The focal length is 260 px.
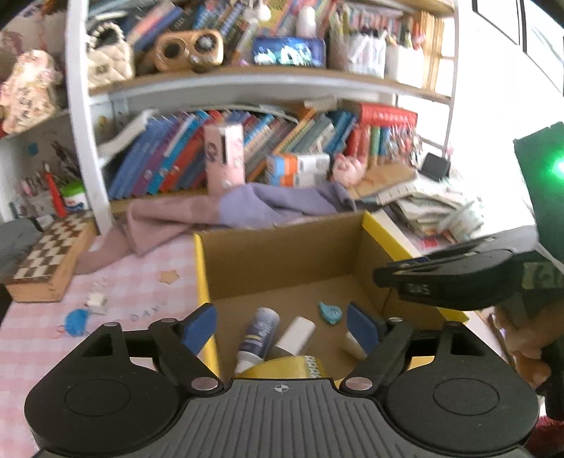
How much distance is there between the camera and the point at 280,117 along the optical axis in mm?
591

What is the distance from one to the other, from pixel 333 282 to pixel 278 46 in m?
0.49

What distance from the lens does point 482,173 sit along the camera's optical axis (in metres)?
0.91

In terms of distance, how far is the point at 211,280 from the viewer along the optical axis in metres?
0.36

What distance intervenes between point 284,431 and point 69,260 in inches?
21.41

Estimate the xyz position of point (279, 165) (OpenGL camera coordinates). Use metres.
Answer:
(-0.009, 0.180, -0.587)

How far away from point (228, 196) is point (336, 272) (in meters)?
0.26

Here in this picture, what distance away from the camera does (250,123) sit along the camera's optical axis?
22.58 inches

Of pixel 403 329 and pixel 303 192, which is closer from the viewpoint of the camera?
pixel 403 329

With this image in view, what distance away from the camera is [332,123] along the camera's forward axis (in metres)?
0.65

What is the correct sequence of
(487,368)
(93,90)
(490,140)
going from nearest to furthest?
(487,368) → (93,90) → (490,140)

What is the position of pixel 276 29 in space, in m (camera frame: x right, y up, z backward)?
(-0.016, 0.493, -0.457)

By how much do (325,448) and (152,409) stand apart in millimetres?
39

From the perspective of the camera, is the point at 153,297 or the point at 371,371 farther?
the point at 153,297

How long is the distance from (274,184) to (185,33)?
409 mm

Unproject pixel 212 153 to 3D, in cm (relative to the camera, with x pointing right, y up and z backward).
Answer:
(-14.9, 19.0, -52.0)

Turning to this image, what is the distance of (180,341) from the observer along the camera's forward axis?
80 mm

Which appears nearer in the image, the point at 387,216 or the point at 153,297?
the point at 153,297

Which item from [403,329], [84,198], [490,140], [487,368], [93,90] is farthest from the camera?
[490,140]

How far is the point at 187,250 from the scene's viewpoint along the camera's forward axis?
48.5 centimetres

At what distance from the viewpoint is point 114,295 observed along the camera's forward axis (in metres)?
0.38

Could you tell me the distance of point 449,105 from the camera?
22.96 inches

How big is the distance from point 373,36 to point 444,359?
639 millimetres
